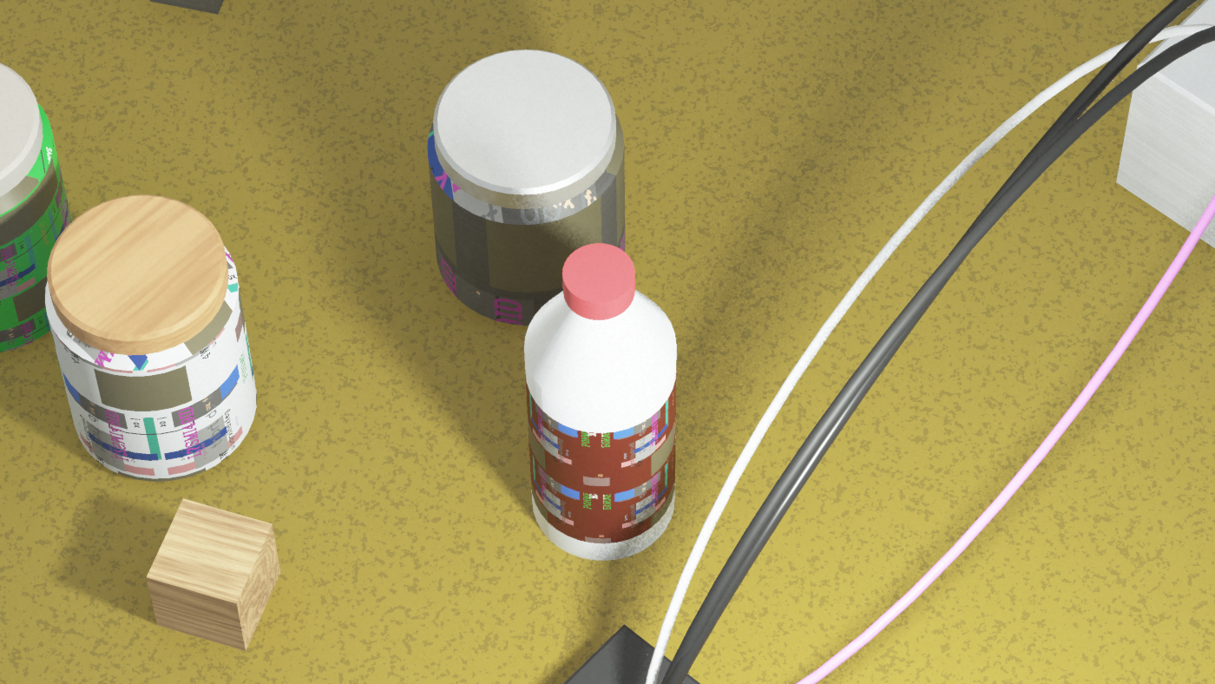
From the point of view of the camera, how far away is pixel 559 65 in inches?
64.39

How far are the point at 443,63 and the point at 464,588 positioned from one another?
300 mm

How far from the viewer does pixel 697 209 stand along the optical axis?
5.646 ft

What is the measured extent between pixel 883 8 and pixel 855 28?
1.9 centimetres

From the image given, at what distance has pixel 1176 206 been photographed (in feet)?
5.585

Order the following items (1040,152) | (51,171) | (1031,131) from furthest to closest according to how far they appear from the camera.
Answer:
(1031,131) > (51,171) > (1040,152)

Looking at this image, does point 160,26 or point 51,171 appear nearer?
point 51,171

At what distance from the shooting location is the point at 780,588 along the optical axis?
1.603 meters

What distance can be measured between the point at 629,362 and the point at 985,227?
16.2cm

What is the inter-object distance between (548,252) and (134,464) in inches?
8.28

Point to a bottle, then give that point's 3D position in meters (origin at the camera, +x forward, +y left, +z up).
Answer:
[601, 410], at (1.509, 0.002, -0.029)

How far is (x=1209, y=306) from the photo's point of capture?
66.38 inches

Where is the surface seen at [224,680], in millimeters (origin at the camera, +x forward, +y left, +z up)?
(1580, 169, -149)

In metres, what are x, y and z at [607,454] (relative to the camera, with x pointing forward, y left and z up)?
(1.538, 0.000, -0.048)

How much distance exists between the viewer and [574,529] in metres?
1.594

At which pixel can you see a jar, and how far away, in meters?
(522,179), 1.600 meters

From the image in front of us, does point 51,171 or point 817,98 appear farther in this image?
point 817,98

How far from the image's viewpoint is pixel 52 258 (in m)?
1.565

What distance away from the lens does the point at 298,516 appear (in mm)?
1627
